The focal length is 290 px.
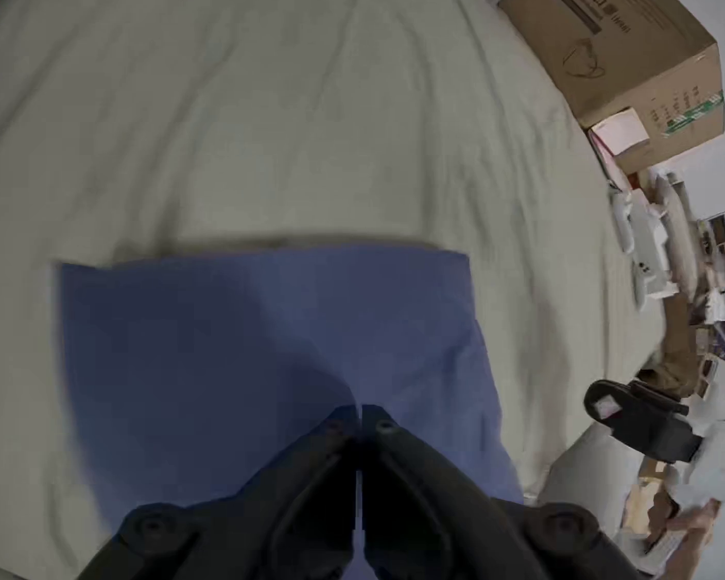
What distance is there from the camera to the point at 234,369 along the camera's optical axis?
11.9 cm

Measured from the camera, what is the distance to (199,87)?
132mm

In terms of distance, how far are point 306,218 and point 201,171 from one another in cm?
6.2

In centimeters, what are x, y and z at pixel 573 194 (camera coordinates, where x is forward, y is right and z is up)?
(32.0, 28.8, 12.9)

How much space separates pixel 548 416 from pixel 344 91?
1.050 ft

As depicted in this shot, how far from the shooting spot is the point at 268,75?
0.153m

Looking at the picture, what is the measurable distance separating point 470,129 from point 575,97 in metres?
0.627

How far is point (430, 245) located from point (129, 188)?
175mm

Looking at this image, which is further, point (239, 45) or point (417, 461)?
point (239, 45)

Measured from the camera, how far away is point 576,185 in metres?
0.337

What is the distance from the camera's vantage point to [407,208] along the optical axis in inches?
6.99

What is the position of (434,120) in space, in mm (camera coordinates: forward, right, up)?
(210, 59, 138)

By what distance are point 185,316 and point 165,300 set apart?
12 millimetres

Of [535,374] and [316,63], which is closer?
[316,63]

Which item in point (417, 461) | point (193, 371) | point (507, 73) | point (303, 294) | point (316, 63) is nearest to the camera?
point (417, 461)

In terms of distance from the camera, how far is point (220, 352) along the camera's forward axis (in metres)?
0.118

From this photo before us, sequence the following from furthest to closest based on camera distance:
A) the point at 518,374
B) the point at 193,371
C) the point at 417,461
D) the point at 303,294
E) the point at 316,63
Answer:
the point at 518,374, the point at 316,63, the point at 303,294, the point at 193,371, the point at 417,461

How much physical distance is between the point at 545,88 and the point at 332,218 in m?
0.563

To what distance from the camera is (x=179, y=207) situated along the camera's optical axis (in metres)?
0.121

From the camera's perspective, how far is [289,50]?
0.165m

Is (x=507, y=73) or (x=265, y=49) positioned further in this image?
(x=507, y=73)

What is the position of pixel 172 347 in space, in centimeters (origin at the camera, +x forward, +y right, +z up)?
(10.8, -8.2, -2.5)

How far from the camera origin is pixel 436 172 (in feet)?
0.644
